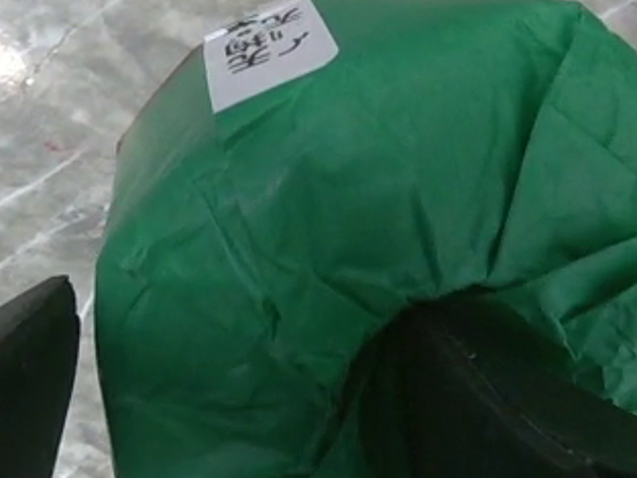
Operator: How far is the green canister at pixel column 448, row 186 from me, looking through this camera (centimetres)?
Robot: ~11.0 cm
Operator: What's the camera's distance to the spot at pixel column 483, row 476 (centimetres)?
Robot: ~8.6 cm
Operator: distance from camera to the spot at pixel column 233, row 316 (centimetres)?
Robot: ~11.3 cm
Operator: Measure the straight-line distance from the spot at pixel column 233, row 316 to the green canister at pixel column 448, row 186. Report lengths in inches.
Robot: ~1.4 in
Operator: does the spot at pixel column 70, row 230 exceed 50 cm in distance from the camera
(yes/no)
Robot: no
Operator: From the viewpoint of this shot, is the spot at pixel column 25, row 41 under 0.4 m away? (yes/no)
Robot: yes
